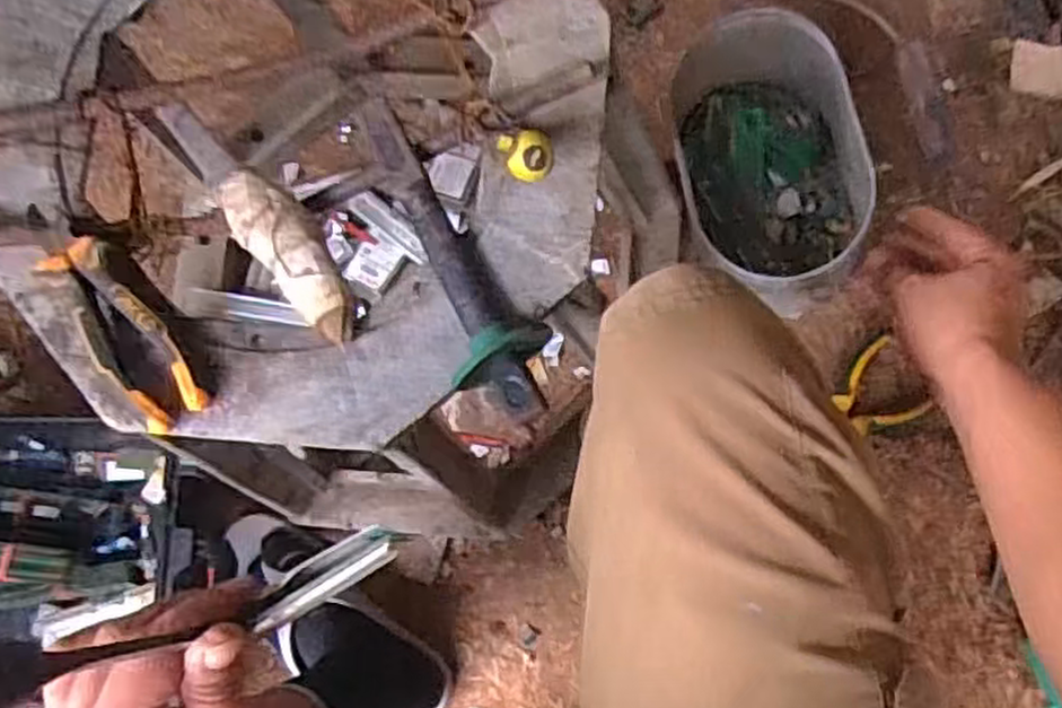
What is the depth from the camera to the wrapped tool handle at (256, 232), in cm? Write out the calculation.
Edges: (155, 107), (352, 334)
True size across the line of sight ≈ 18.3 cm
Apparent size = sqrt((352 - 155)^2 + (334 - 107)^2) = 301 px
Focal length ≈ 850 px
Distance = focal length * true size / apparent size = 850 * 18.3 / 301 = 51.7 cm
